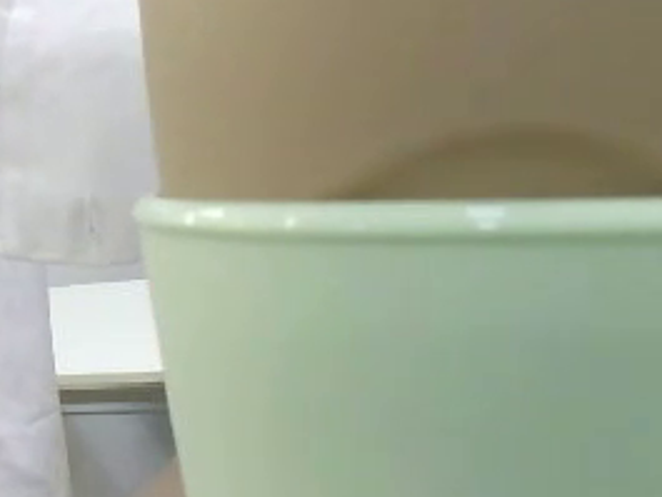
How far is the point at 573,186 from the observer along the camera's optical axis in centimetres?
6.0

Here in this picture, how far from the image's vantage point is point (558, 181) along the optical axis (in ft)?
0.199

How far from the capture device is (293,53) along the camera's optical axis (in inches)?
2.50

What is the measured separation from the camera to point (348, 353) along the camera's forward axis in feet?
0.208

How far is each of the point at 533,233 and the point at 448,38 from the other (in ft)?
0.047

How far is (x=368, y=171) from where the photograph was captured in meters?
0.064

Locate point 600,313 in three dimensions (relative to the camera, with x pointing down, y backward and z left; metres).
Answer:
(0.004, -0.058, -0.018)

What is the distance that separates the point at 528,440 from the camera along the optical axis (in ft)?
0.201

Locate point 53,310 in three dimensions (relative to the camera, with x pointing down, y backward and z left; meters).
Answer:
(0.104, -1.609, 0.508)

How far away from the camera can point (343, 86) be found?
0.063m

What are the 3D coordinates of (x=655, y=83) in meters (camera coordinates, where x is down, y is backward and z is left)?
(-0.012, -0.058, -0.022)

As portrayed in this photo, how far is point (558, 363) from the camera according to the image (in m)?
0.059

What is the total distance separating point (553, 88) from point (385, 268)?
17 millimetres

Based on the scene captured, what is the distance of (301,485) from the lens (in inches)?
2.68
